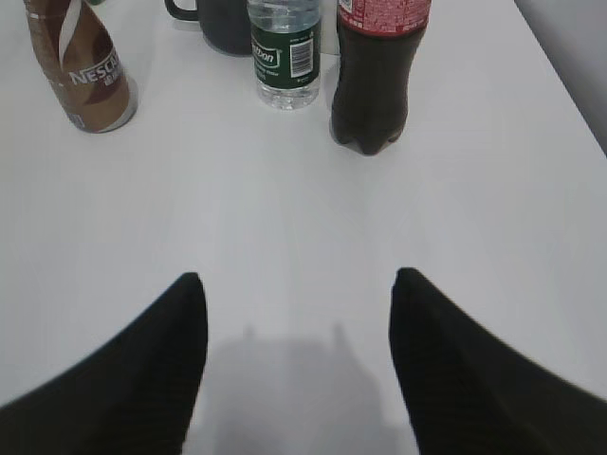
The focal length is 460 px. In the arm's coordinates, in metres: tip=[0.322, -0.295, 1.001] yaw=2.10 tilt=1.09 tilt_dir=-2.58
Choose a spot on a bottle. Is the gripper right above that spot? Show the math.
Bottle: at (74, 51)
Where the gripper would land: (319, 445)
Offset right in the picture: about -0.158 m
Offset up in the picture: about 0.239 m
Picture right, in the arm's axes = (cos(yaw), sin(yaw)) = (cos(2.10), sin(2.10)) = (-0.505, 0.863)
Picture up, in the arm's axes = (-sin(yaw), cos(yaw)) = (-0.863, -0.505)
Move = offset right * picture right + offset up * picture up = -0.158 * (-0.505, 0.863) + 0.239 * (-0.863, -0.505) = (-0.126, -0.257) m
New position = tip + move = (0.322, -0.295) + (-0.126, -0.257) = (0.196, -0.552) m
Distance to move = sqrt((-0.126)^2 + (-0.257)^2) = 0.286 m
Lined up (within 0.02 m)? 0.286 >= 0.02, so no
